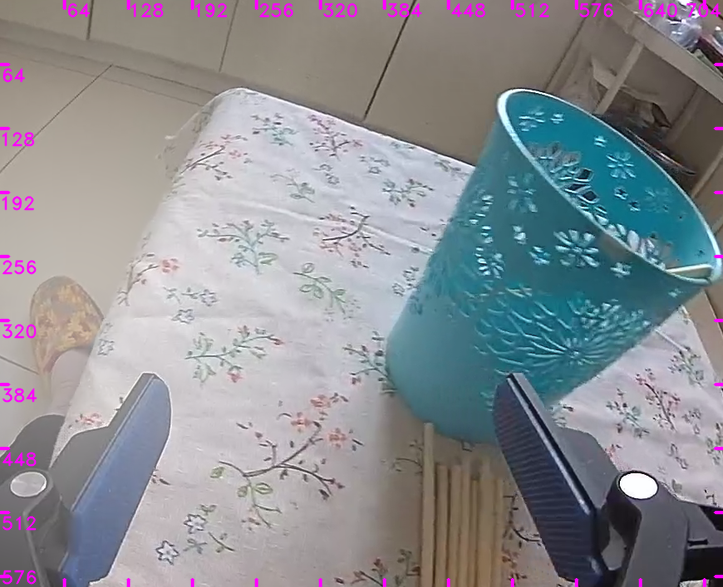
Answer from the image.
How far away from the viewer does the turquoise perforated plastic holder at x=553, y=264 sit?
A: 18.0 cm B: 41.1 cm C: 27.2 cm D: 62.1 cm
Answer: A
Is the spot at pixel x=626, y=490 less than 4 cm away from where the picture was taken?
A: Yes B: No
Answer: B
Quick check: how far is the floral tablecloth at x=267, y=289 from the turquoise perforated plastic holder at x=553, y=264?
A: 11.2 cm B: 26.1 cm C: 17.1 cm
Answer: C
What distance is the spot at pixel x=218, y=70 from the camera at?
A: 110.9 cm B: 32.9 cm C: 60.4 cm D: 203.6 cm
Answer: A
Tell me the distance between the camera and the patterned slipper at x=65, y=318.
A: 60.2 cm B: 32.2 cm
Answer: A
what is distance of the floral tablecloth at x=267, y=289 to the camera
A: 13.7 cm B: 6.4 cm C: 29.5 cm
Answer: C
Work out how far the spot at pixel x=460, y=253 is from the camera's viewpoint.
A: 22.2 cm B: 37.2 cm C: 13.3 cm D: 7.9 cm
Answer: A
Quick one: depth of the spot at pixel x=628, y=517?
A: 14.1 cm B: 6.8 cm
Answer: B
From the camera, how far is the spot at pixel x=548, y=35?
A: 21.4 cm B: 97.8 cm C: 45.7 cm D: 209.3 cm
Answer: B
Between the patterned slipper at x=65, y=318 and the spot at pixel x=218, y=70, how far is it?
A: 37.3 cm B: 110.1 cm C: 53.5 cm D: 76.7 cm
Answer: D
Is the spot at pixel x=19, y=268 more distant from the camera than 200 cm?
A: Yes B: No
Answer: B
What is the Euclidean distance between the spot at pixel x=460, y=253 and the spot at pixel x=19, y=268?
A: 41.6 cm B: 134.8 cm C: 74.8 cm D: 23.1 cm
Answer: C
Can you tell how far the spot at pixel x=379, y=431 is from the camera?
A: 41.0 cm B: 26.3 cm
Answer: B
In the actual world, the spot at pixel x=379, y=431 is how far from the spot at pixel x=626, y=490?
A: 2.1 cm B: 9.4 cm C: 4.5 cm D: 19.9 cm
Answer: D
